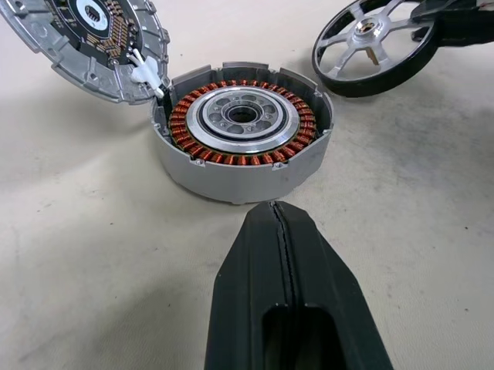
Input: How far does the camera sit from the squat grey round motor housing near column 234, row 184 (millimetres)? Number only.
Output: 134
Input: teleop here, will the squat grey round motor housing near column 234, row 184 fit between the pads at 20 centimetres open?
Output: yes
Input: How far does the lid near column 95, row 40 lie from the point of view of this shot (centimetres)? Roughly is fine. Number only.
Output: 14
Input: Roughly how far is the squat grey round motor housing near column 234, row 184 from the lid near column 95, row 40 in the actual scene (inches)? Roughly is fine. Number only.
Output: 4
